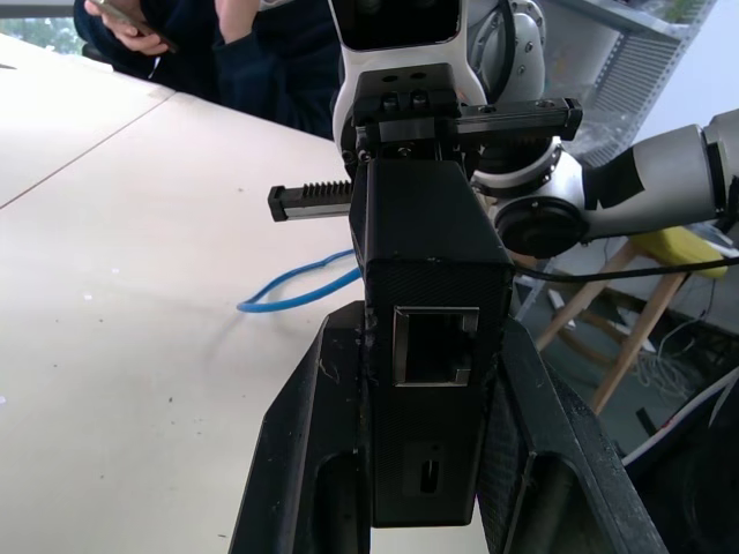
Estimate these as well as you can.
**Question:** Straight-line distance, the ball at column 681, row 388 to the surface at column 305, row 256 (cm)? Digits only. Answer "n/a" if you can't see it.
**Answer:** n/a

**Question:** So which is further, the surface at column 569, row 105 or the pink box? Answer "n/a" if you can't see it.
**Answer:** n/a

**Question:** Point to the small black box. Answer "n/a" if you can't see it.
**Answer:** column 430, row 242

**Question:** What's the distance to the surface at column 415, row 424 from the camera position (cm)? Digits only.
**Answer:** 7.4

